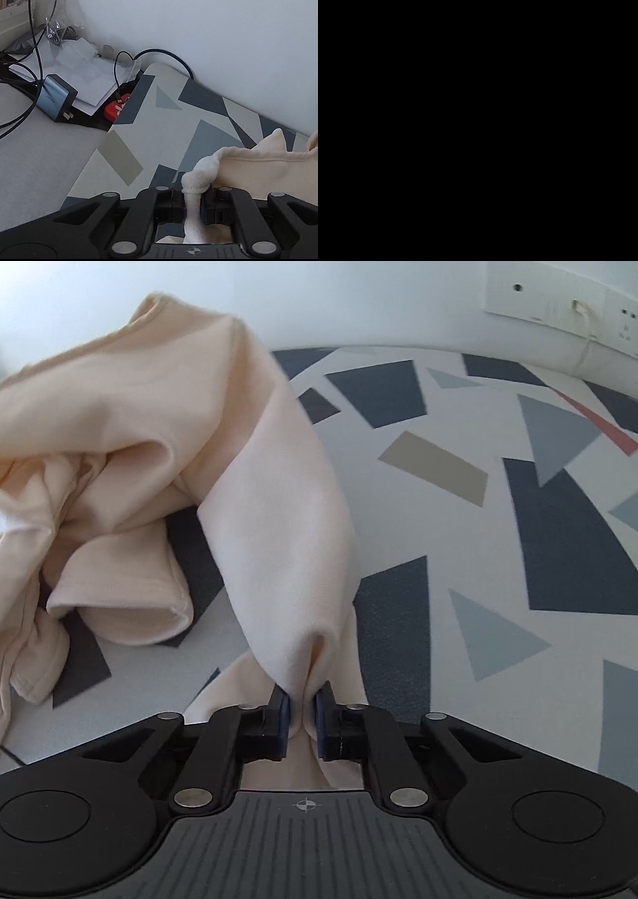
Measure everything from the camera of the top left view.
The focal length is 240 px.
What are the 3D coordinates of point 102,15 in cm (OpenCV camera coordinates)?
(-13.4, -25.1, 48.6)

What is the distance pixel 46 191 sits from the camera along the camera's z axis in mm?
254

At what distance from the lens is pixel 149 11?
0.46 meters

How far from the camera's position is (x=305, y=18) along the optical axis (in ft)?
1.24

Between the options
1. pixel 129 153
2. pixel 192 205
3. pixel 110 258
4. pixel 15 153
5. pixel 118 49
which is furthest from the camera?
pixel 118 49

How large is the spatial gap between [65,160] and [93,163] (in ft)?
0.13

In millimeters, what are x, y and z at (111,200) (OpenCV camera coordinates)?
(-19, 28, 91)

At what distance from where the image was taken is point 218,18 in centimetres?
43.3

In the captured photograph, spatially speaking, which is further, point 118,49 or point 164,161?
point 118,49

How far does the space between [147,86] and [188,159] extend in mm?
175

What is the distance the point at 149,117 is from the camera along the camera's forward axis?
417mm

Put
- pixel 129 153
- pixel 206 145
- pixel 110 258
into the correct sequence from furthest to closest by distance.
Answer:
pixel 206 145
pixel 129 153
pixel 110 258

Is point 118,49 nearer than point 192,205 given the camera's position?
No

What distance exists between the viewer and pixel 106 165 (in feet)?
1.05

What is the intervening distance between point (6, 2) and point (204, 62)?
0.47 meters

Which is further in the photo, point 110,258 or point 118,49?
point 118,49

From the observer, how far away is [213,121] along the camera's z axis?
0.46m

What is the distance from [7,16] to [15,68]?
0.448ft

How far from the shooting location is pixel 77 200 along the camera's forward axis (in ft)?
0.85

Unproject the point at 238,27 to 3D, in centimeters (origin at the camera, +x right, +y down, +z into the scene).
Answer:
(15.5, -20.5, 43.4)

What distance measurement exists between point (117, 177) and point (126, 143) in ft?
0.22

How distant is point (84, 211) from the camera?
8.4cm

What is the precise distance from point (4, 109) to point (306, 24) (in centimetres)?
57.4
